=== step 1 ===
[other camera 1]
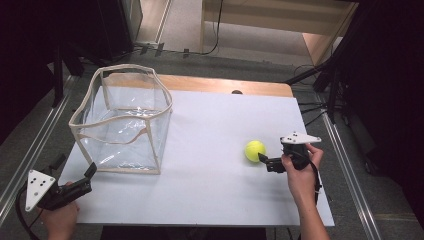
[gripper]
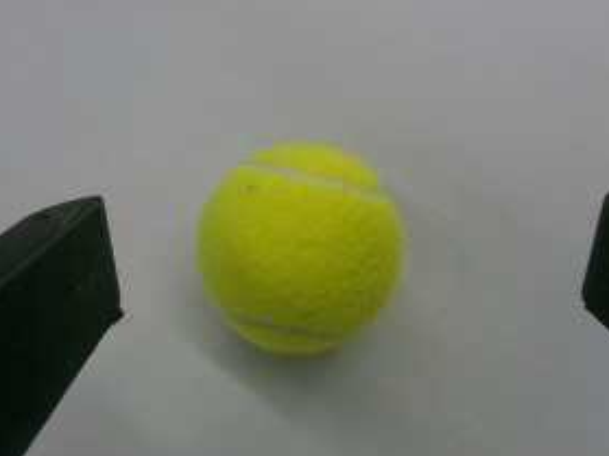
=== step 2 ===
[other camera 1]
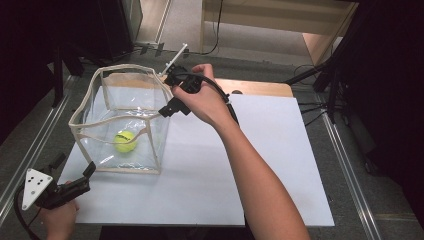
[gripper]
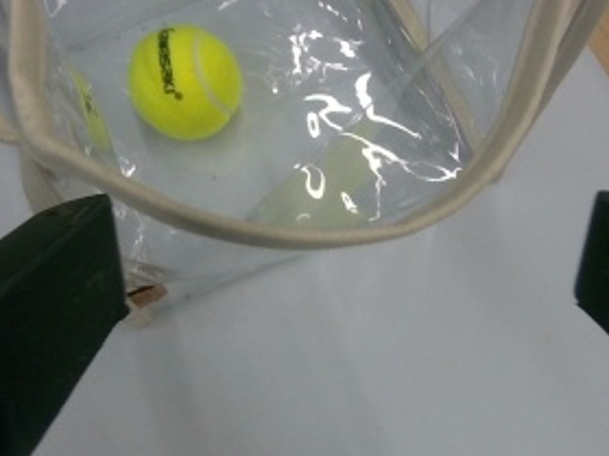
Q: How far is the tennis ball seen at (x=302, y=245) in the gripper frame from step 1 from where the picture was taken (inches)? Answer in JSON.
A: {"value_in": 5.0}
